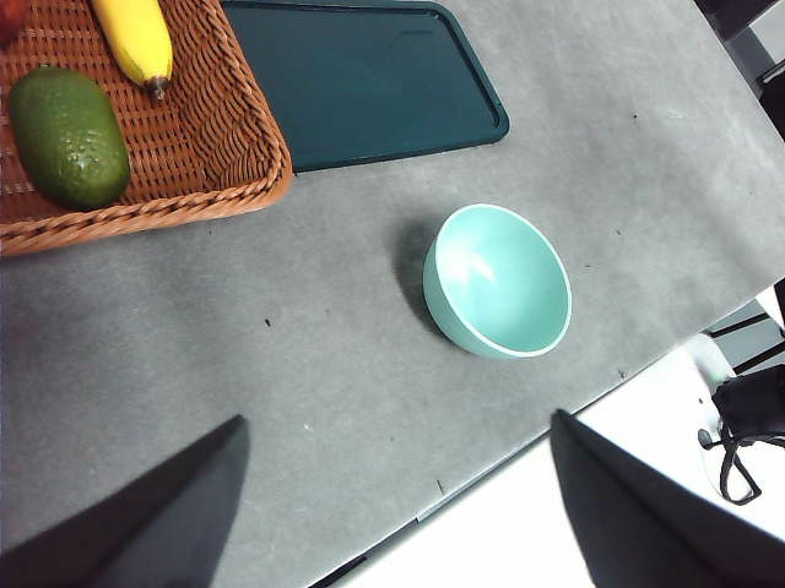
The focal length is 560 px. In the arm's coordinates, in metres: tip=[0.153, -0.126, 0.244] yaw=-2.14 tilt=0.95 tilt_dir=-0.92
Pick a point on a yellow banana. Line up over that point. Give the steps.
Yellow banana: at (136, 41)
Going straight down, the gripper lands at: (225, 537)
Offset right in the image ≈ -0.104 m
Offset up in the image ≈ 0.270 m
Image right, in the arm's axes = (cos(yaw), sin(yaw)) = (cos(-2.14), sin(-2.14)) = (-0.539, -0.842)
Image up, in the arm's axes = (-sin(yaw), cos(yaw)) = (0.842, -0.539)
Move = offset right * image right + offset up * image up = -0.104 * (-0.539, -0.842) + 0.270 * (0.842, -0.539) = (0.283, -0.058) m
Target = tip + move = (0.153, -0.126) + (0.283, -0.058) = (0.436, -0.184) m
Length of the move = sqrt(0.283^2 + (-0.058)^2) = 0.289 m
Lined up to begin with (within 0.02 m)? 0.289 >= 0.02, so no
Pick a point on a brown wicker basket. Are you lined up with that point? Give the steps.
Brown wicker basket: at (210, 161)
Going straight down, the gripper lands at: (225, 537)
Offset right in the image ≈ -0.048 m
Offset up in the image ≈ 0.225 m
Image right, in the arm's axes = (cos(yaw), sin(yaw)) = (cos(-2.14), sin(-2.14)) = (-0.539, -0.842)
Image up, in the arm's axes = (-sin(yaw), cos(yaw)) = (0.842, -0.539)
Move = offset right * image right + offset up * image up = -0.048 * (-0.539, -0.842) + 0.225 * (0.842, -0.539) = (0.215, -0.081) m
Target = tip + move = (0.153, -0.126) + (0.215, -0.081) = (0.368, -0.207) m
Length of the move = sqrt(0.215^2 + (-0.081)^2) = 0.230 m
Lined up (within 0.02 m)? 0.230 >= 0.02, so no
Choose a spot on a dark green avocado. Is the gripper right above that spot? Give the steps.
Dark green avocado: at (68, 136)
Going straight down, the gripper lands at: (225, 537)
Offset right in the image ≈ -0.117 m
Offset up in the image ≈ 0.177 m
Image right, in the arm's axes = (cos(yaw), sin(yaw)) = (cos(-2.14), sin(-2.14)) = (-0.539, -0.842)
Image up, in the arm's axes = (-sin(yaw), cos(yaw)) = (0.842, -0.539)
Move = offset right * image right + offset up * image up = -0.117 * (-0.539, -0.842) + 0.177 * (0.842, -0.539) = (0.212, 0.003) m
Target = tip + move = (0.153, -0.126) + (0.212, 0.003) = (0.365, -0.123) m
Length of the move = sqrt(0.212^2 + 0.003^2) = 0.212 m
Lined up (within 0.02 m)? 0.212 >= 0.02, so no
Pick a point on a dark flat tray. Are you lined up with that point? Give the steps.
Dark flat tray: at (357, 80)
Going straight down, the gripper lands at: (225, 537)
Offset right in the image ≈ 0.056 m
Offset up in the image ≈ 0.366 m
Image right, in the arm's axes = (cos(yaw), sin(yaw)) = (cos(-2.14), sin(-2.14)) = (-0.539, -0.842)
Image up, in the arm's axes = (-sin(yaw), cos(yaw)) = (0.842, -0.539)
Move = offset right * image right + offset up * image up = 0.056 * (-0.539, -0.842) + 0.366 * (0.842, -0.539) = (0.278, -0.244) m
Target = tip + move = (0.153, -0.126) + (0.278, -0.244) = (0.431, -0.370) m
Length of the move = sqrt(0.278^2 + (-0.244)^2) = 0.370 m
Lined up (within 0.02 m)? 0.370 >= 0.02, so no
